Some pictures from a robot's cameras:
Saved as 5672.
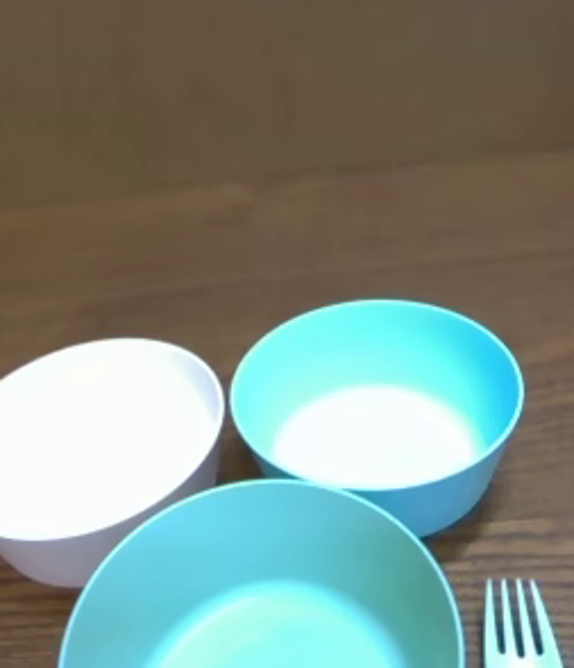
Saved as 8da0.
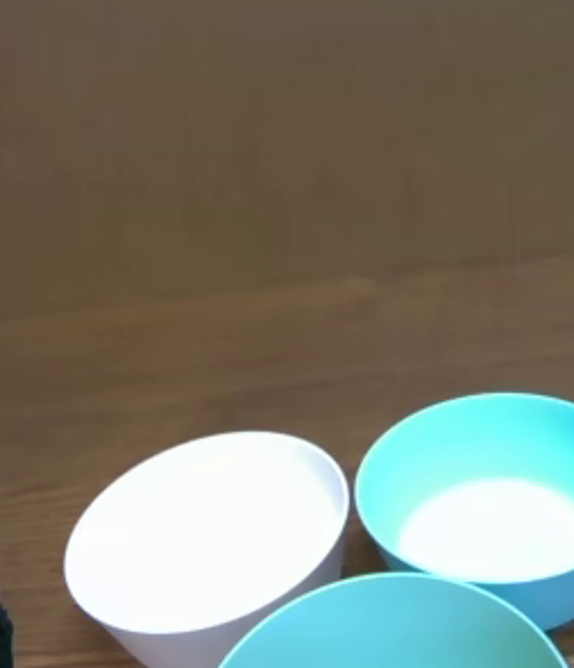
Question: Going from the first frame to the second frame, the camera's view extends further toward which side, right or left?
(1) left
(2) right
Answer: (1) left

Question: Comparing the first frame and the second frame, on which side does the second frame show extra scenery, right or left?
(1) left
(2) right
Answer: (1) left

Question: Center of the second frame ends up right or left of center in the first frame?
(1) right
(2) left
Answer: (2) left

